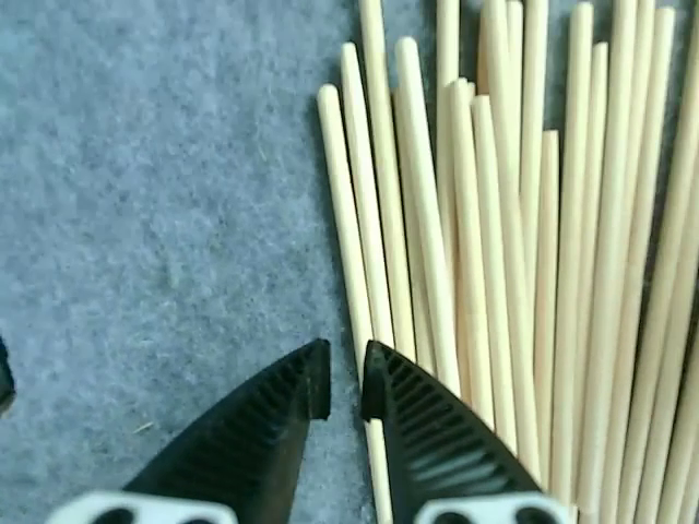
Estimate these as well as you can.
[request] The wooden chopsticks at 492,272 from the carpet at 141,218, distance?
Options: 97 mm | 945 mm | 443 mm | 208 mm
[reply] 97 mm
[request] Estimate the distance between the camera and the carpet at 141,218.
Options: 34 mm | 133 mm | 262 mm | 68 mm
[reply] 133 mm
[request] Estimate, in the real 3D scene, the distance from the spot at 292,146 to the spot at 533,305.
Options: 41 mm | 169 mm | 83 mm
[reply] 83 mm
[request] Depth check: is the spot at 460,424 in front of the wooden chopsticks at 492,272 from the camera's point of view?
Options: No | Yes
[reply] Yes
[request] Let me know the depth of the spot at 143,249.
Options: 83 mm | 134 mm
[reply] 134 mm
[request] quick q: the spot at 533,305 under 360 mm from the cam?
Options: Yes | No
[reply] Yes
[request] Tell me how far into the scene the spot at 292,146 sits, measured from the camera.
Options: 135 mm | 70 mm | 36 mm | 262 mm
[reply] 135 mm
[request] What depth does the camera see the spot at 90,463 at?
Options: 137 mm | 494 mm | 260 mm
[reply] 137 mm
